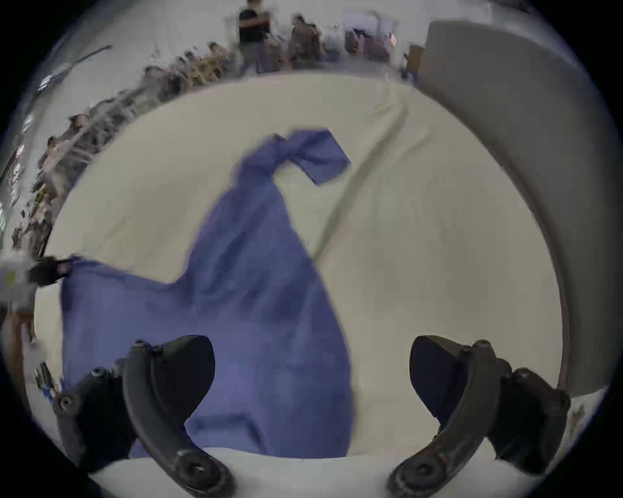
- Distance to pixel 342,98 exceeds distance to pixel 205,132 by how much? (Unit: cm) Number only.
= 7.8
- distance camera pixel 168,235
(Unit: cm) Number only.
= 19.0
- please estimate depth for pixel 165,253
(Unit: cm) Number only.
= 17.9
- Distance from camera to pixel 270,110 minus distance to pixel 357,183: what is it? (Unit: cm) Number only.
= 13.7
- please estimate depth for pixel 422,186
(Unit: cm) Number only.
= 22.3
